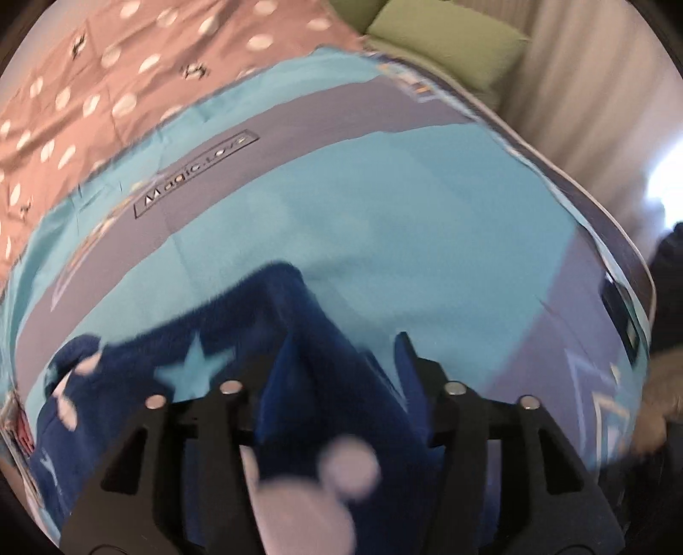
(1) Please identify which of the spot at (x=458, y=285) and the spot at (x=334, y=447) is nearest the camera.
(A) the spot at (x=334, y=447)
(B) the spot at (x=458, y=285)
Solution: (A) the spot at (x=334, y=447)
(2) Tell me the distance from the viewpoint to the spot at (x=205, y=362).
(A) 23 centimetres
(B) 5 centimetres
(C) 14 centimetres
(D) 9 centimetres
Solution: (C) 14 centimetres
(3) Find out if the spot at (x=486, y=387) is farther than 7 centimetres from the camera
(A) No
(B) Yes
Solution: (B) Yes
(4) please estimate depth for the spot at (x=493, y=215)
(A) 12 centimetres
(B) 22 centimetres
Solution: (B) 22 centimetres
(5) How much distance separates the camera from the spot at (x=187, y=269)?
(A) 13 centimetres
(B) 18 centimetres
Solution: (B) 18 centimetres
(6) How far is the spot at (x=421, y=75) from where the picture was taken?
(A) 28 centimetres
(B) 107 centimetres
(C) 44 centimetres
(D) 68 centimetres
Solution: (C) 44 centimetres
